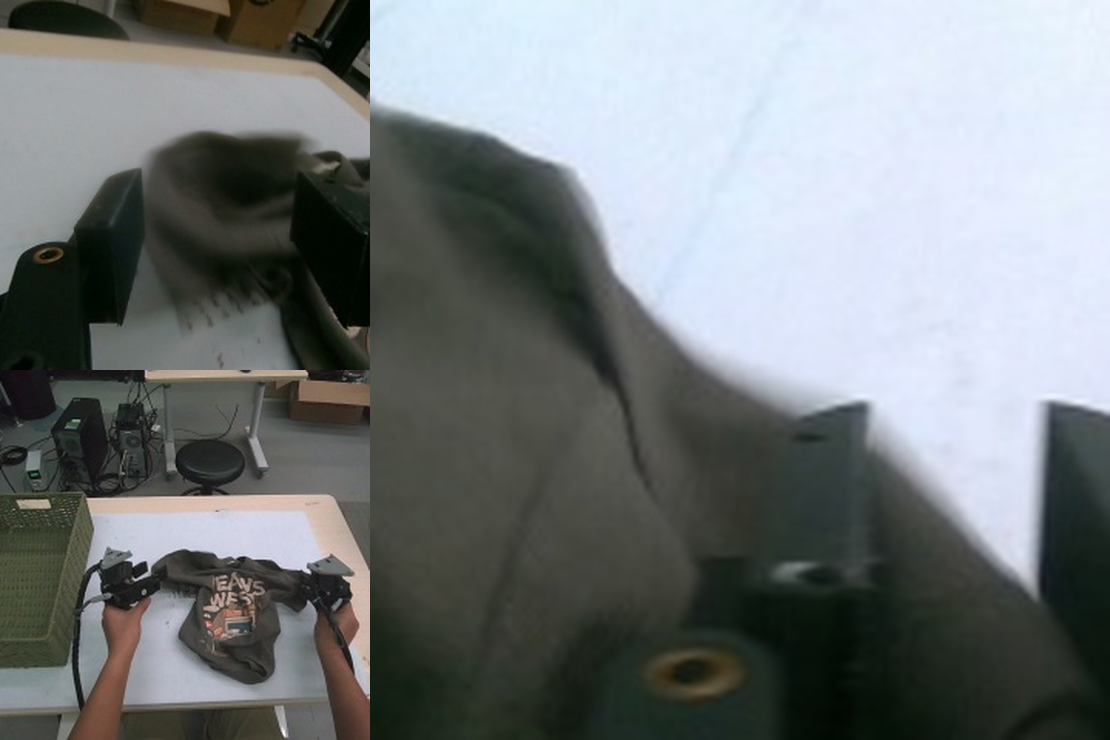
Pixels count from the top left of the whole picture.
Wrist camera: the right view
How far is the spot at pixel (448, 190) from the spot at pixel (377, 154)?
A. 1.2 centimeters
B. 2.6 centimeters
A
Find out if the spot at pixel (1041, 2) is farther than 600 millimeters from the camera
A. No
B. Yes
A
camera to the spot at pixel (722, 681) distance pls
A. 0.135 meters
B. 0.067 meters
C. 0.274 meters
B
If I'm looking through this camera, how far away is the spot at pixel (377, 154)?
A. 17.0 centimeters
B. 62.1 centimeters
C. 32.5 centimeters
A
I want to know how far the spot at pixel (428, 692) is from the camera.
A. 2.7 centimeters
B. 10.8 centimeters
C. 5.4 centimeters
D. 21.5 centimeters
B
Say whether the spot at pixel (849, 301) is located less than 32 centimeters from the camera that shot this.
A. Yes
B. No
A
